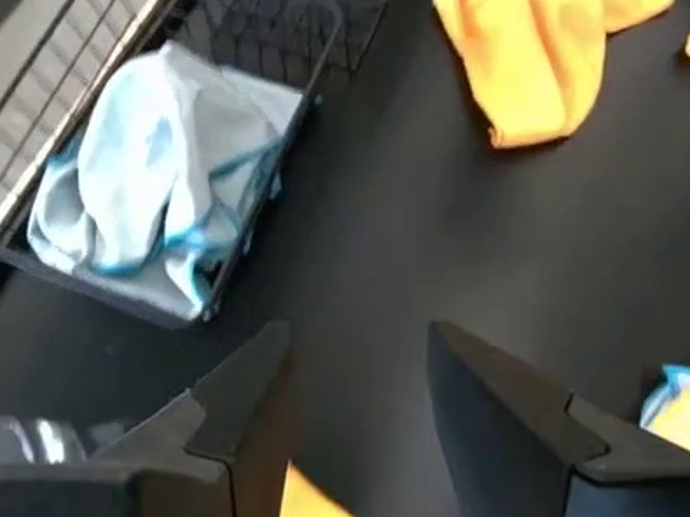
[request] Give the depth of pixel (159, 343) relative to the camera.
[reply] 0.485 m
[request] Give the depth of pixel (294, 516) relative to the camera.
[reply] 0.417 m
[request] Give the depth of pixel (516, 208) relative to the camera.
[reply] 0.524 m
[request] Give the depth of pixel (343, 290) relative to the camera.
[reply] 0.500 m
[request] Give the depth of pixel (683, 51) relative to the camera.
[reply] 0.577 m
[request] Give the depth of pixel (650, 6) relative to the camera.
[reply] 0.582 m
